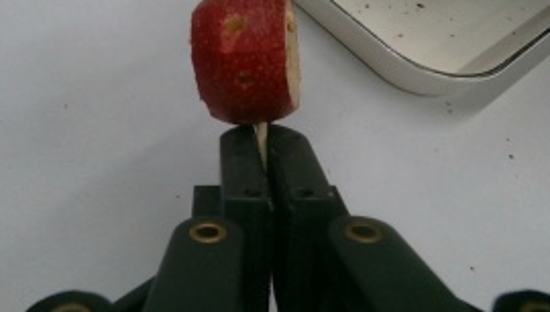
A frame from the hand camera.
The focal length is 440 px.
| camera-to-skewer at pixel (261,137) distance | 9.5 cm |
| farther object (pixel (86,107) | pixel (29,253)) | pixel (86,107) |
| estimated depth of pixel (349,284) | 6.4 cm |
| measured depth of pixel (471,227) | 15.3 cm |
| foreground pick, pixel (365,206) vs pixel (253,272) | pixel (253,272) |
